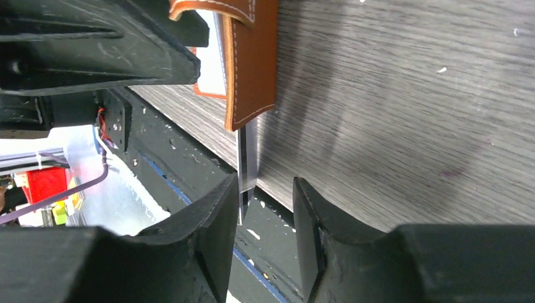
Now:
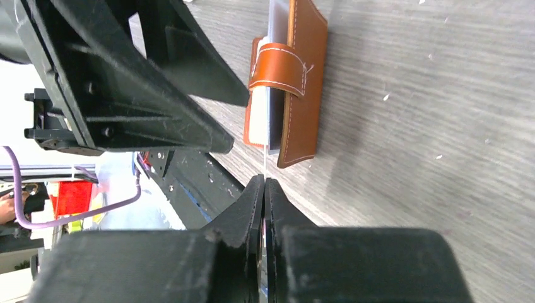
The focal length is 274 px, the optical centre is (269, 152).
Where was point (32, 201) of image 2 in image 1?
[14, 195]
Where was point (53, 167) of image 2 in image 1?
[15, 157]
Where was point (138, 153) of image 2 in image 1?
[98, 129]
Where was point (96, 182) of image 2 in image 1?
[68, 166]
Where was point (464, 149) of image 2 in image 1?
[480, 52]
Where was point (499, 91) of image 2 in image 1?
out of view
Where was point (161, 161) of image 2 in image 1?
[119, 134]
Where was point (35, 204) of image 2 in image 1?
[17, 198]
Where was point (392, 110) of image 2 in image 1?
[372, 15]
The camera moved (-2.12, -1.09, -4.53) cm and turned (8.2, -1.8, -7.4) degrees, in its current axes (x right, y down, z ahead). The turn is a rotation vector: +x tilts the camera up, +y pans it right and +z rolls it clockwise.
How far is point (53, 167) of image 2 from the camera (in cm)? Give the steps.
Same point in image 1: (15, 157)
Lens distortion: small
With the camera's turn undone = (15, 157) rotated by (-8.2, 1.8, 7.4) degrees = (28, 164)
Disparity in x = 28 - 53 = -25 px
Pixels from centre = 28 - 269 = -241 px
Depth = (focal length · move right - pixels from centre · move ahead) / disparity = (274 · (-2.12) - (-241) · (-4.53)) / (-25) = (-580.88 - 1091.73) / (-25) = -1672.61 / (-25) = 66.9 cm
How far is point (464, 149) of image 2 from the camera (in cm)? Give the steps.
Same point in image 1: (480, 52)
Lens distortion: small
With the camera's turn undone = (480, 52) rotated by (-8.2, 1.8, 7.4) degrees = (495, 120)
Disparity in x = 495 - 464 = 31 px
Pixels from centre = 495 - 269 = 226 px
Depth = (focal length · move right - pixels from centre · move ahead) / disparity = (274 · (-2.12) - 226 · (-4.53)) / 31 = (-580.88 - (-1023.78)) / 31 = 442.9 / 31 = 14.3 cm
